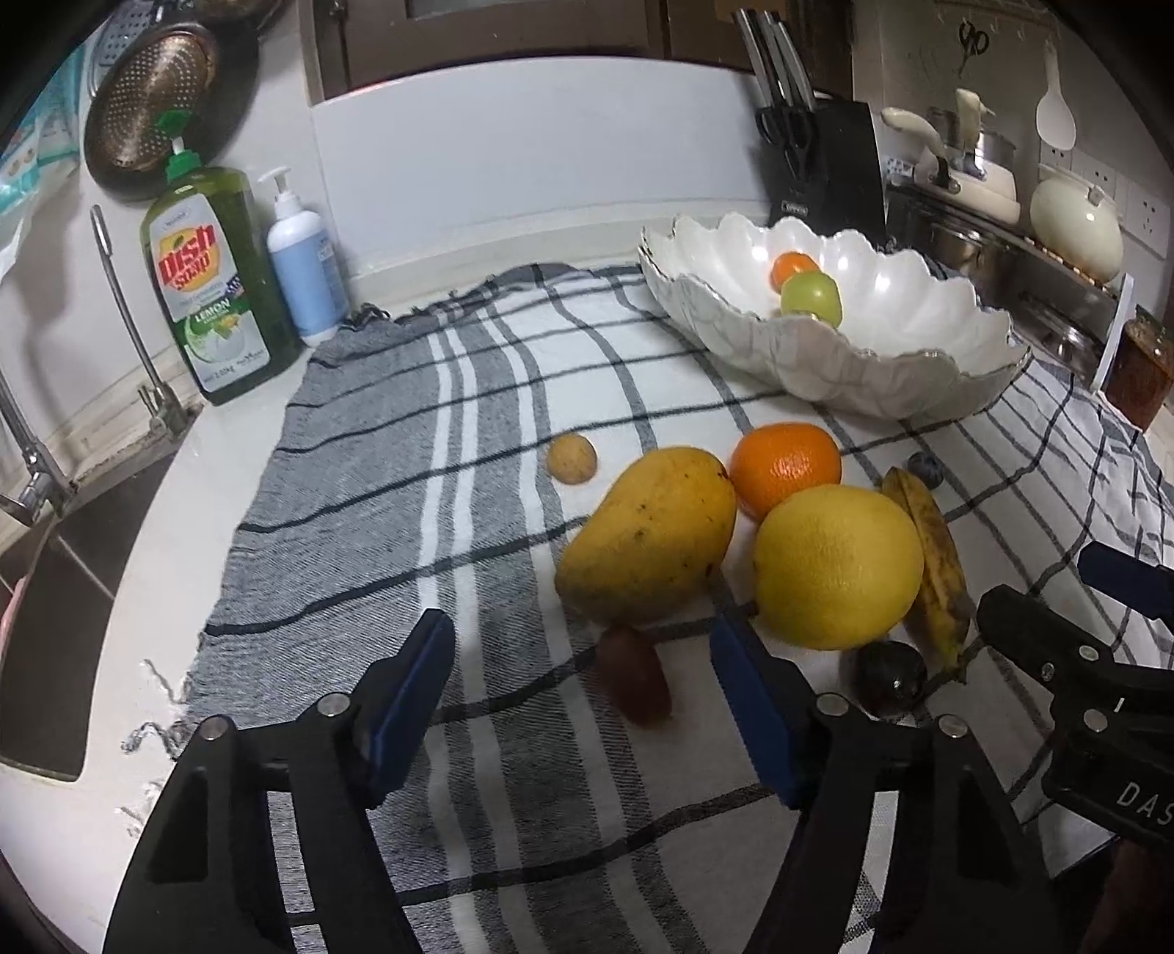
In the frame, the orange at [784, 260] relative to the striped cloth at [544, 823] is on the right.
With respect to the striped cloth at [544, 823], the white scalloped bowl at [907, 310] is positioned to the right in the frame.
The vertical direction in the picture that takes the striped cloth at [544, 823] to the mango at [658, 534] is up.
